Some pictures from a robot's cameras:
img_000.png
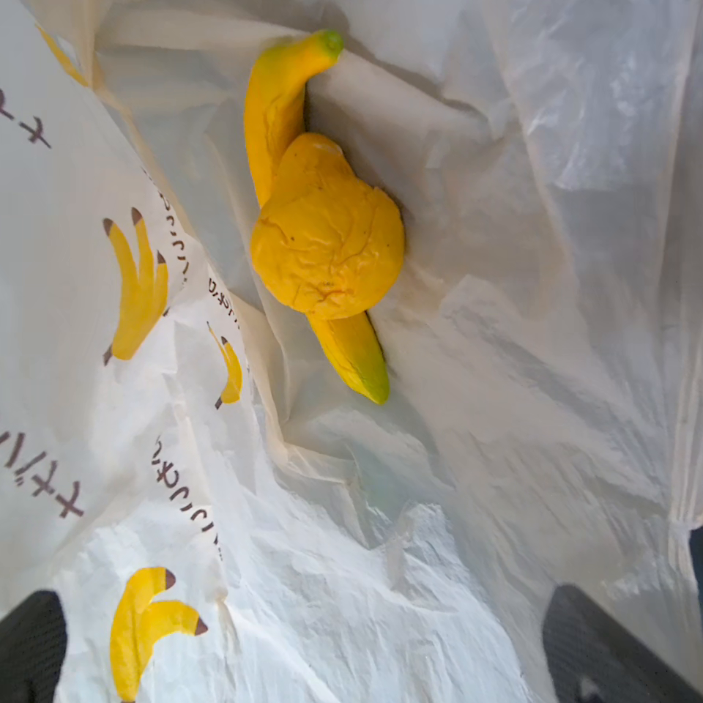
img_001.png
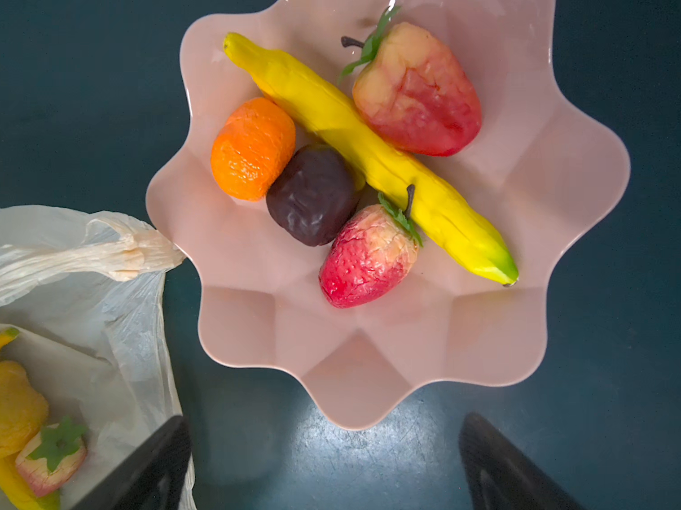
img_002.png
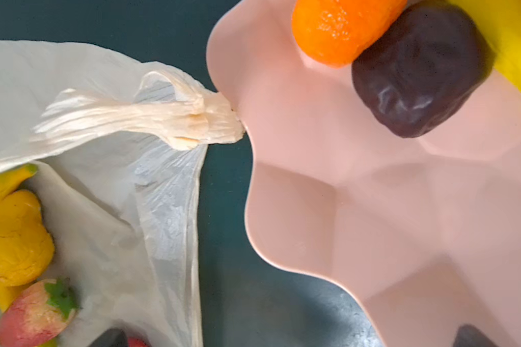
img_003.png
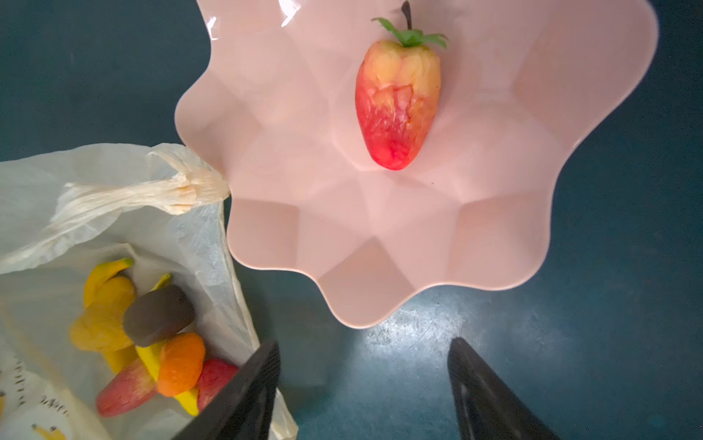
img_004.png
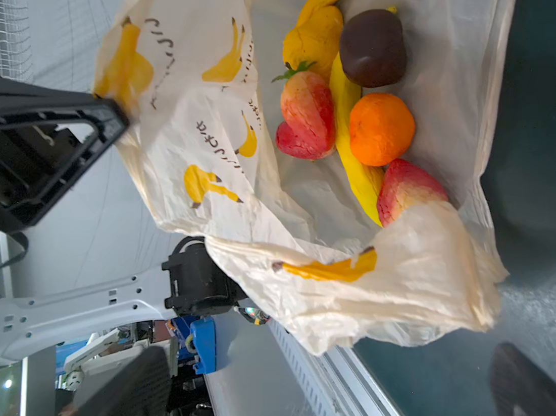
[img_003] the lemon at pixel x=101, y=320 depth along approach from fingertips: 15.0 centimetres
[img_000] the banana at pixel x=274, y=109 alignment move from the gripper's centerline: 0.8 centimetres left, then 7.2 centimetres up
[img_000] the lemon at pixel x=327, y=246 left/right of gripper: right
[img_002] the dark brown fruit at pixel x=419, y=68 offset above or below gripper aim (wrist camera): 4.9 centimetres up
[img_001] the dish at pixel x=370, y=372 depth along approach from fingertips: 7.8 centimetres
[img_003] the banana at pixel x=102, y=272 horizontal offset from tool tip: 33.2 centimetres left
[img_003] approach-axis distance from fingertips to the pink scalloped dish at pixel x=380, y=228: 9.8 centimetres
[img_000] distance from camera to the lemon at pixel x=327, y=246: 20.5 centimetres
